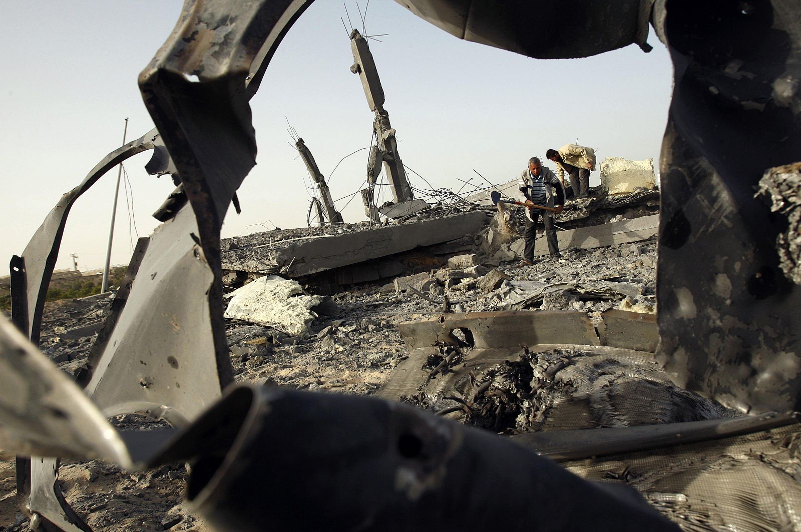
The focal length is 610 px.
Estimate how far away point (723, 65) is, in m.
3.043
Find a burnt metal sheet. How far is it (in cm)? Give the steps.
Pixel: (646, 436)
Endpoints: (513, 441), (797, 421)
Apparent span = √((797 - 513)² + (441 - 421)²) = 285 px
True span ≈ 146.7 cm
Depth = focal length × true span / apparent span = 610 × 146.7 / 285 = 314.0 cm
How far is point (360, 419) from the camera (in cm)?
232.2
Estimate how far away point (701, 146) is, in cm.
295.1
